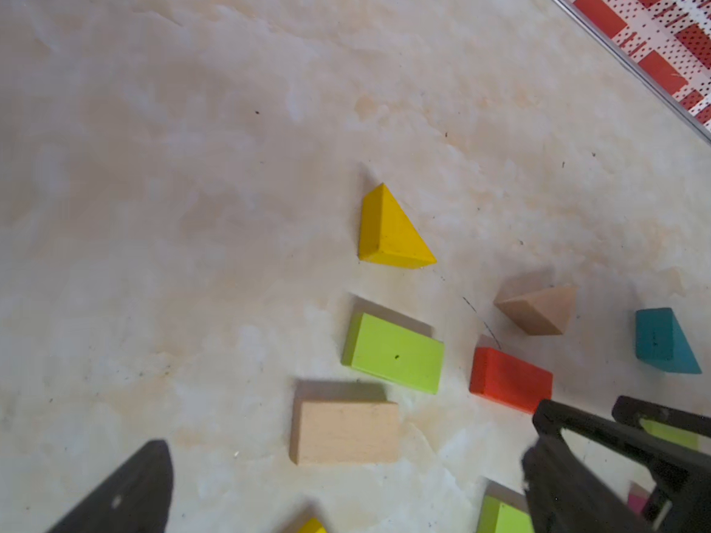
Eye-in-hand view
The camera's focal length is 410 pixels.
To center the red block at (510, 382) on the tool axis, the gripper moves 10.7 cm right and 12.0 cm down.
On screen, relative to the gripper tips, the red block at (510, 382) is higher.
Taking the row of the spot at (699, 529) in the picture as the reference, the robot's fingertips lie above it.
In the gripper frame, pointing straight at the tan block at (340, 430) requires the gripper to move down.
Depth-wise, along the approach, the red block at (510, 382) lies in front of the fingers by 13.8 cm.
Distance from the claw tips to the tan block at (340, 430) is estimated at 13.5 cm.
